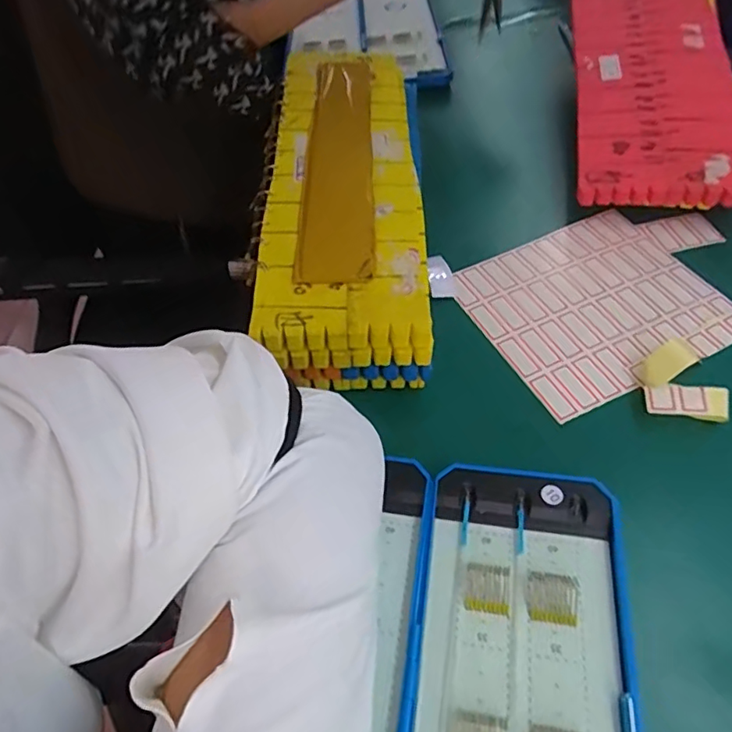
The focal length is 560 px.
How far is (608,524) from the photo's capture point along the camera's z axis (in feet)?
0.867

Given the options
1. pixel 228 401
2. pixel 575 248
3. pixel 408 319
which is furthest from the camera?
pixel 575 248

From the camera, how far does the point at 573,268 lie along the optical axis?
0.383 m

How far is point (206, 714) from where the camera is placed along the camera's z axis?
178 mm

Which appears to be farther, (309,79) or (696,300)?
(309,79)

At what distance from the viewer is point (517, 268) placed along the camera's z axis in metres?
0.388

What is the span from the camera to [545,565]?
0.842 ft

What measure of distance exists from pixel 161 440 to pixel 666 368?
0.869 feet

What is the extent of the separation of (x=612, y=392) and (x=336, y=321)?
0.164 metres

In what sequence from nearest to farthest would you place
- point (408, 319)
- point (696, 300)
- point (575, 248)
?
point (408, 319), point (696, 300), point (575, 248)

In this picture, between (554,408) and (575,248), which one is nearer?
(554,408)

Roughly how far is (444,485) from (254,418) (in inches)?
4.73

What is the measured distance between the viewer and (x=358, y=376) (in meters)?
0.321

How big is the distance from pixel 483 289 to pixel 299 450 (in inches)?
8.38

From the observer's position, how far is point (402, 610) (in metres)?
0.249

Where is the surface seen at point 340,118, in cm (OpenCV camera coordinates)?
(-2.0, -19.1, 42.9)

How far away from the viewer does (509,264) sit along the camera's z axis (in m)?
0.392

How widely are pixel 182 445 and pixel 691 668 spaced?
0.224 m

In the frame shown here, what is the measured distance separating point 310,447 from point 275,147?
0.275 metres

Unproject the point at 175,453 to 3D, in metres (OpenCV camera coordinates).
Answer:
(-0.063, 0.029, 0.183)

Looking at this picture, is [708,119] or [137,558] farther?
[708,119]

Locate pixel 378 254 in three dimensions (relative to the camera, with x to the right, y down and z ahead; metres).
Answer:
(0.008, -0.066, 0.329)

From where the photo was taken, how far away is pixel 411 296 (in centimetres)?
31.0
